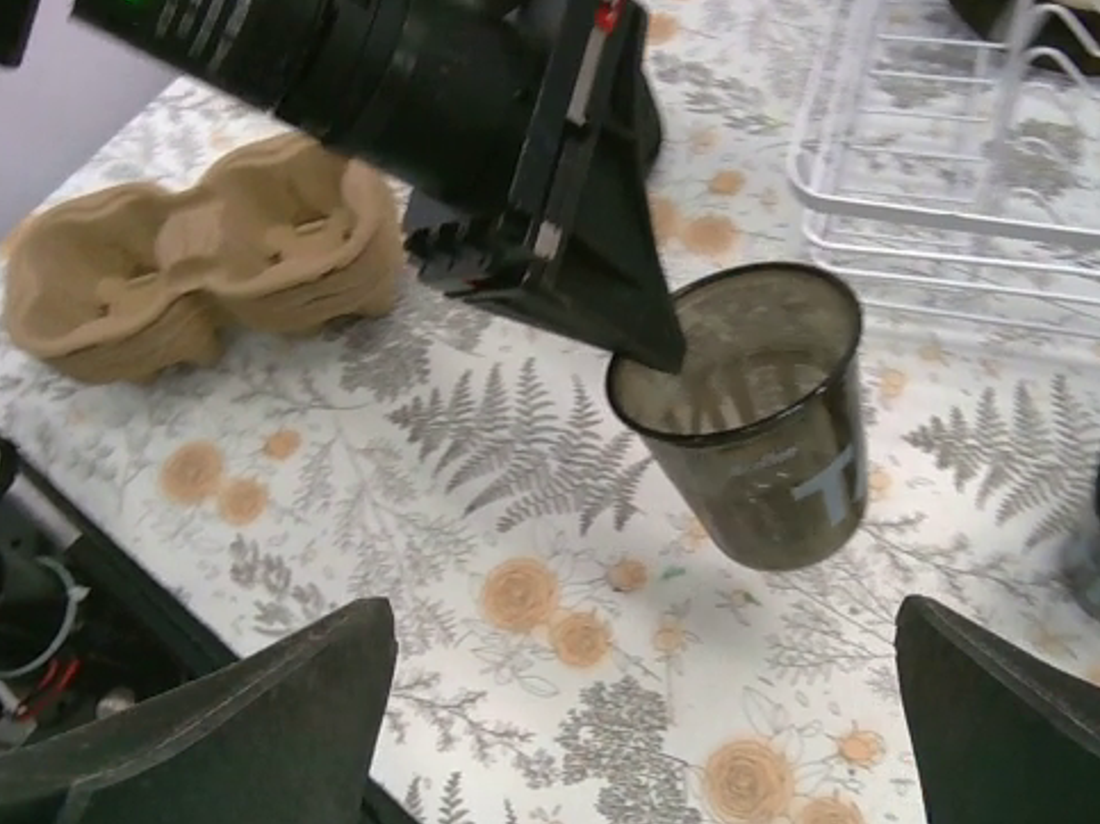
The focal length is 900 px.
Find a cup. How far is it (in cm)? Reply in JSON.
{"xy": [757, 438], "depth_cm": 27.4}
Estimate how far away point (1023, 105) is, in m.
0.532
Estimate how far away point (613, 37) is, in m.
0.264
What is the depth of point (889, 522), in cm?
44.9
